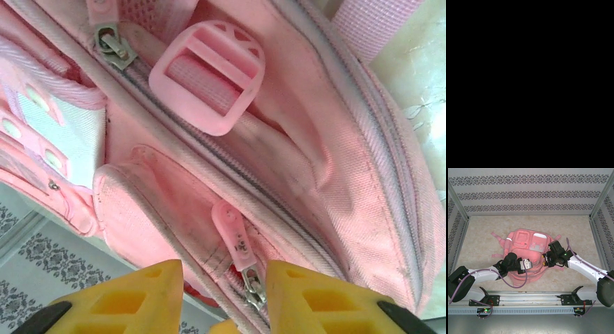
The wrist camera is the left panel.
Which way is the buckle at (207,77) from the hand, and how far along each of the hand's axes, in cm? No need to be exact.
Answer: 1 left, 6 up, 4 forward
